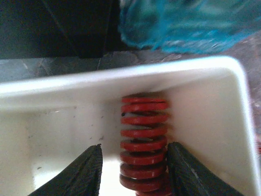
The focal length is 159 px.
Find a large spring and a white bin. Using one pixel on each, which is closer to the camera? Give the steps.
Large spring: at (142, 130), depth ≈ 8.4 cm
White bin: at (61, 87), depth ≈ 4.7 cm
Comparison: 4.7 < 8.4
Closer to the camera: white bin
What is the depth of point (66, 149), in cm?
10.5
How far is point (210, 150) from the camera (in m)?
0.069
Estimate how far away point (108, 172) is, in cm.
10.9
